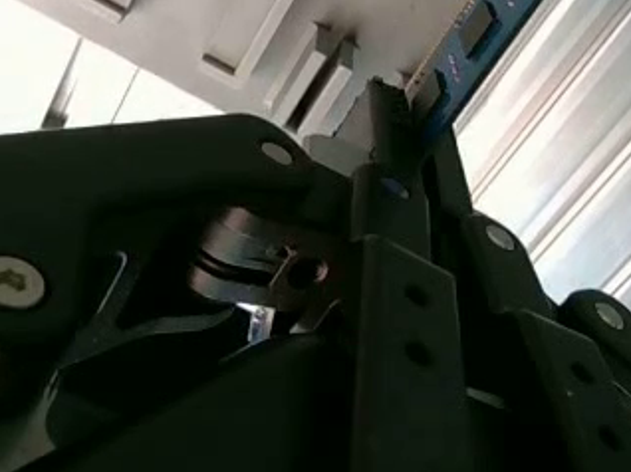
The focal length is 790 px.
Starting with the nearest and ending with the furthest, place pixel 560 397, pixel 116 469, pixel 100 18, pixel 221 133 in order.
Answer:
pixel 116 469 < pixel 560 397 < pixel 221 133 < pixel 100 18

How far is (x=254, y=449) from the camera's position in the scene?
0.246ft

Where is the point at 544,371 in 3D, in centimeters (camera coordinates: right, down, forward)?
(2.7, 1.6, 9.4)

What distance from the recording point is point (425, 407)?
0.263ft

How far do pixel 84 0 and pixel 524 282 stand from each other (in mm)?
202

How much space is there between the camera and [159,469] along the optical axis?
6.9cm

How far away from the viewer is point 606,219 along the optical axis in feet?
1.05

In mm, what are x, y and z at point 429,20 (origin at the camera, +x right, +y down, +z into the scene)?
(40, -76, 272)

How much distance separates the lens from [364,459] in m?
0.07

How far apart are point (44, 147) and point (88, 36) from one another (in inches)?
8.09

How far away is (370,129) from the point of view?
0.15 meters

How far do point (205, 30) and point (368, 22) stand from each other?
2.28 inches

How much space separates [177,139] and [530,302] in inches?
2.22

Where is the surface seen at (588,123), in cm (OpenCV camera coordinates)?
(10.5, -4.3, 29.6)

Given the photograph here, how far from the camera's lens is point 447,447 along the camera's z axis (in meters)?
0.08

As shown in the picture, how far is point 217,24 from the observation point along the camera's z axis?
27.6 centimetres

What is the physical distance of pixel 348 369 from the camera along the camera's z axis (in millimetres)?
85

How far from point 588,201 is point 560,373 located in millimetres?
238

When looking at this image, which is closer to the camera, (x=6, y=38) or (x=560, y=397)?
(x=560, y=397)

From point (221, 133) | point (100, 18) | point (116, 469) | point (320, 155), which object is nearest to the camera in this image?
point (116, 469)

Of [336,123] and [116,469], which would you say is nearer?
[116,469]

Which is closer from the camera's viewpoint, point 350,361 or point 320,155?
point 350,361
